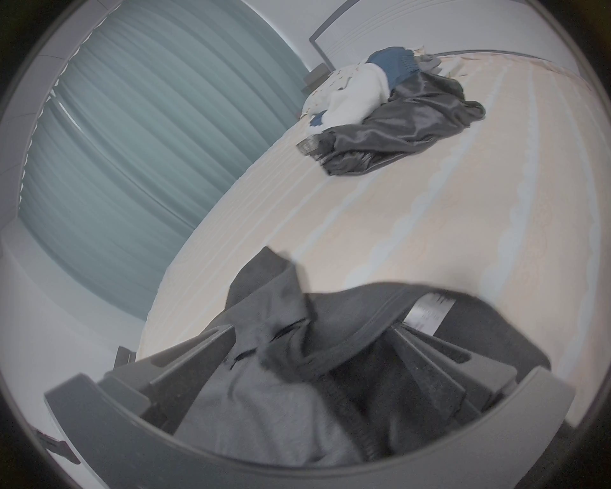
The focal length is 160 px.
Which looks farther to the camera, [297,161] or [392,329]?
[297,161]

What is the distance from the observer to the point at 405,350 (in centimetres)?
6.4

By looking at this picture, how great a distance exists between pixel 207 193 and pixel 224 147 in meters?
0.41

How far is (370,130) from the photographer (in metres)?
0.17

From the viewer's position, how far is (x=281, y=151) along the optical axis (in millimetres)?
614

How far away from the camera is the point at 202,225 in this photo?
0.91m

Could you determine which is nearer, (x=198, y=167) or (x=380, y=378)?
(x=380, y=378)

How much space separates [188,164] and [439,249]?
1571 millimetres

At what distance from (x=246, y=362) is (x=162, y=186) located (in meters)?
1.59

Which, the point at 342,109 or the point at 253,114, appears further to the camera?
the point at 253,114

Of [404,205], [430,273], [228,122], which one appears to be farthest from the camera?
[228,122]

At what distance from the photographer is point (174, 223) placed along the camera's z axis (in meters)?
1.25

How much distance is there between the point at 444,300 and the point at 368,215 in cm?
10.1

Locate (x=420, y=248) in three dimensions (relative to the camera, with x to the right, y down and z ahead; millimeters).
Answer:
(84, 2, 105)

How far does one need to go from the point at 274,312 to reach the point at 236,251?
0.711 ft

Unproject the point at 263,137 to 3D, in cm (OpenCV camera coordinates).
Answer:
(-34.6, -89.4, 120.7)

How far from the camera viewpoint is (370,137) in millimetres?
168

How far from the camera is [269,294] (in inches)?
5.24

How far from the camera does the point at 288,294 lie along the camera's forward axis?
12.6cm

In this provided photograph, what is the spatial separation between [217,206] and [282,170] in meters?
0.66

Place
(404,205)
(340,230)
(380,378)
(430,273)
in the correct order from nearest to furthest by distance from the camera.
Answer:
(380,378), (430,273), (404,205), (340,230)

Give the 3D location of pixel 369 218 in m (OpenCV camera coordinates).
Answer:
(0.062, -0.025, 0.151)

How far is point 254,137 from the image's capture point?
1.18 meters
